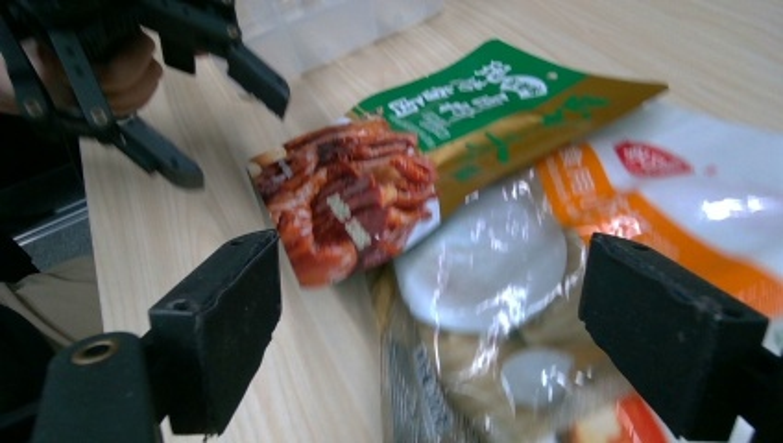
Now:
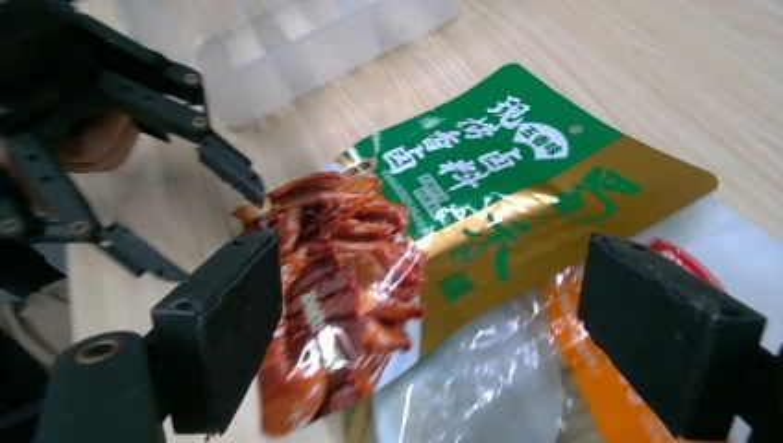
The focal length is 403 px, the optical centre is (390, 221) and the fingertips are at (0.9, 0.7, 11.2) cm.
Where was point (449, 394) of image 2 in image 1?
[469, 249]
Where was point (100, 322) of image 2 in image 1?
[124, 262]
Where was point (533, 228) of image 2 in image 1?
[525, 136]
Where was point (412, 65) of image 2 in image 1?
[406, 47]
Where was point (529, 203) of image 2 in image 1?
[518, 124]
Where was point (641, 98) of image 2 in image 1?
[600, 62]
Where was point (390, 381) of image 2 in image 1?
[416, 243]
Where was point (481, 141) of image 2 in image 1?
[472, 91]
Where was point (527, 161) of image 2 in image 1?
[514, 100]
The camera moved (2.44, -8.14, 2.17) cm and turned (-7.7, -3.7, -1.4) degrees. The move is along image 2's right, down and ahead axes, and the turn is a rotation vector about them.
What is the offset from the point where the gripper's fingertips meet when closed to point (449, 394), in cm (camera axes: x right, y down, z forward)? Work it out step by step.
Match in image 1: (469, 249)
Lens distortion: small
Corrected for the turn = (469, 249) rotated by (7.7, 3.7, 1.4) degrees = (496, 197)
Disparity in y = 197 - 394 = -197 px
Pixels from centre = 197 - 221 = -24 px
Depth = (focal length × move down - pixels from centre × move ahead) / disparity = (403 × (-8.14) - (-24) × 2.17) / (-197) = (-3280.42 - (-52.08)) / (-197) = -3228.34 / (-197) = 16.4 cm
Right of the camera = (x - centre x) × depth / focal length = (449 - 390) × 16.4 / 403 = 2.4 cm
Down from the camera = (y - centre y) × depth / focal length = (394 - 221) × 16.4 / 403 = 7.0 cm
From the fingertips = (right, down, depth) - fingertips = (2.4, 7.0, 16.4) - (0.9, 0.7, 11.2) = (1.5, 6.3, 5.2) cm
Is that point where the fingertips would close? no
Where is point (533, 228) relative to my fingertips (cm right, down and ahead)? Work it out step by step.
Match in image 1: (525, 136)
Lens distortion: small
Corrected for the turn = (525, 136) rotated by (7.7, 3.7, 1.4) degrees = (563, 78)
Disparity in y = 78 - 228 = -150 px
Pixels from centre = 78 - 221 = -143 px
Depth = (focal length × move down - pixels from centre × move ahead) / disparity = (403 × (-8.14) - (-143) × 2.17) / (-150) = (-3280.42 - (-310.31)) / (-150) = -2970.11 / (-150) = 19.8 cm
Right of the camera = (x - centre x) × depth / focal length = (533 - 390) × 19.8 / 403 = 7.0 cm
Down from the camera = (y - centre y) × depth / focal length = (228 - 221) × 19.8 / 403 = 0.3 cm
From the fingertips = (right, down, depth) - fingertips = (7.0, 0.3, 19.8) - (0.9, 0.7, 11.2) = (6.1, -0.4, 8.6) cm
Is that point where the fingertips would close? no
